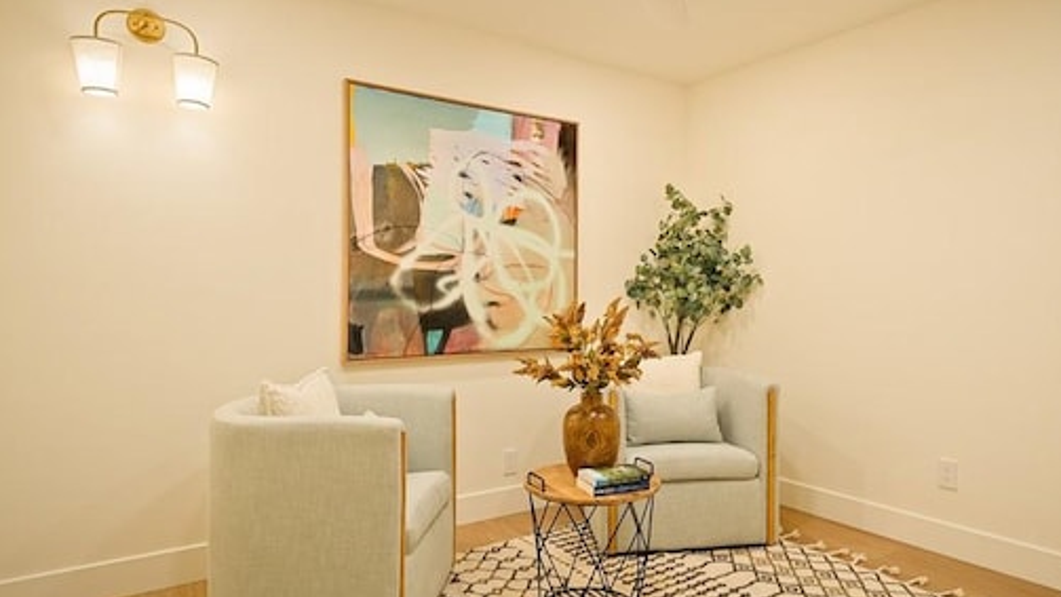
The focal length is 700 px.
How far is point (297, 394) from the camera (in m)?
2.541
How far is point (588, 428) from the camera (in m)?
2.666
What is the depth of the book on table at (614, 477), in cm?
247.9
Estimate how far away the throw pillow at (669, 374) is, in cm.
363.7
